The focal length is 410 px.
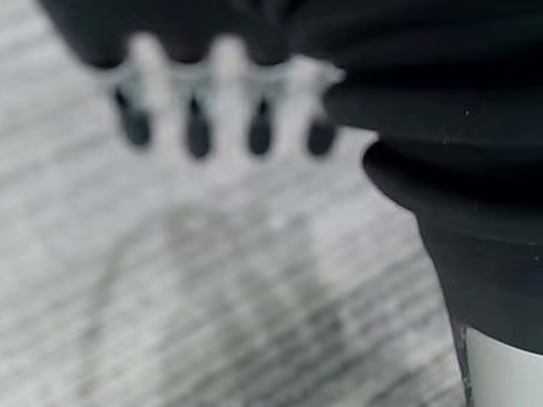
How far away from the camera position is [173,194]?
0.224 metres

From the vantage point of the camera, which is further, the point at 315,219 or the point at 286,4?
the point at 315,219

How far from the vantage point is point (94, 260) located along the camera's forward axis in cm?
20.5

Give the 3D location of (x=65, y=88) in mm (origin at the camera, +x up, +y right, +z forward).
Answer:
(75, -134, 268)

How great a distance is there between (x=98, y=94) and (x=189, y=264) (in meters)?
0.136

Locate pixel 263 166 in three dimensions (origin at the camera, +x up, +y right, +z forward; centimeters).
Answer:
(2.0, -0.5, 23.1)

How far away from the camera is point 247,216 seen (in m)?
0.216

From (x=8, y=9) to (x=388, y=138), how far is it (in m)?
0.345

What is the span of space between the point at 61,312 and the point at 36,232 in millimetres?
49

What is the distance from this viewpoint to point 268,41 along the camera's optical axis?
0.371ft

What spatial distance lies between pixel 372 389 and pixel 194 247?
10.5 cm

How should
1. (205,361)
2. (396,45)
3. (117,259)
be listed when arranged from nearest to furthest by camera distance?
1. (396,45)
2. (205,361)
3. (117,259)

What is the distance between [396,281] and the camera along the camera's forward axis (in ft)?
0.657

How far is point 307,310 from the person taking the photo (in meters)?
0.192

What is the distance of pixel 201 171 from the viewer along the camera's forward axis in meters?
0.230

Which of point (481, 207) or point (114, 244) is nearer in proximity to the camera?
point (481, 207)

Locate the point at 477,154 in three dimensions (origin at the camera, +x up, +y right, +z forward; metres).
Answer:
(0.007, 0.031, 0.065)

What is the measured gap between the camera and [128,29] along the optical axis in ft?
0.324

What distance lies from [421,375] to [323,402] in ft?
0.146

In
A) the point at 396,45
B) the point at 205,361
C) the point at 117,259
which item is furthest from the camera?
the point at 117,259

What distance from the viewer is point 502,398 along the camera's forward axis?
0.283ft

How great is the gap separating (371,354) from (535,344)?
0.116 metres

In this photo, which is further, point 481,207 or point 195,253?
point 195,253
